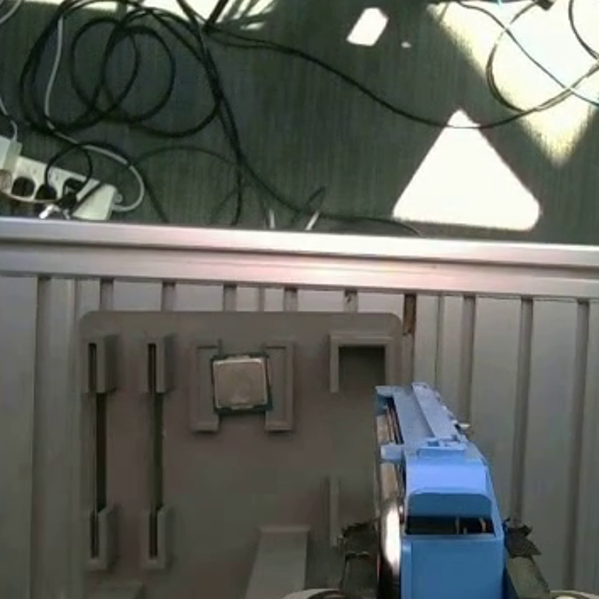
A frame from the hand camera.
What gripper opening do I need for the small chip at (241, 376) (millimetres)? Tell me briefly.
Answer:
Measured across, the small chip at (241, 376) comes to 34 mm.
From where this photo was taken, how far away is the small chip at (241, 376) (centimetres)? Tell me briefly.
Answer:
The small chip at (241, 376) appears at a camera distance of 42.1 cm.
